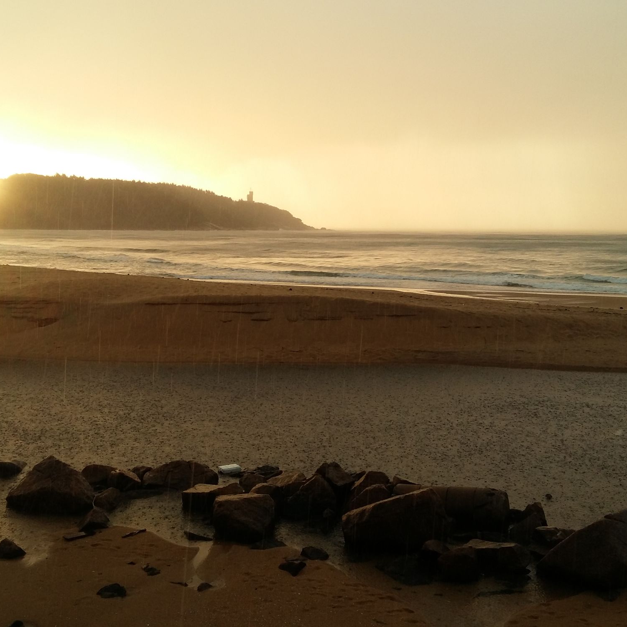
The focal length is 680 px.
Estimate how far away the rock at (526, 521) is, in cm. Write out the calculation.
Opposite edges: (541, 503), (509, 538)
Actual size ≈ 33.5 cm
Apparent size = sqrt((541 - 509)^2 + (538 - 503)^2) = 47 px
Distance = focal length * actual size / apparent size = 680 * 33.5 / 47 = 484.7 cm
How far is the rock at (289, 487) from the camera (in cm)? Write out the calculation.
Opposite edges: (276, 498), (306, 478)
Actual size ≈ 28.7 cm
Apparent size = sqrt((306 - 276)^2 + (498 - 478)^2) = 36 px
Distance = focal length * actual size / apparent size = 680 * 28.7 / 36 = 542.1 cm
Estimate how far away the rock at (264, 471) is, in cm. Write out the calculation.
Opposite edges: (249, 473), (282, 471)
Actual size ≈ 28.9 cm
Apparent size = sqrt((282 - 249)^2 + (473 - 471)^2) = 33 px
Distance = focal length * actual size / apparent size = 680 * 28.9 / 33 = 595.5 cm
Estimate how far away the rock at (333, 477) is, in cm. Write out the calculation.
Opposite edges: (321, 464), (351, 487)
Actual size ≈ 30.6 cm
Apparent size = sqrt((351 - 321)^2 + (487 - 464)^2) = 38 px
Distance = focal length * actual size / apparent size = 680 * 30.6 / 38 = 547.6 cm
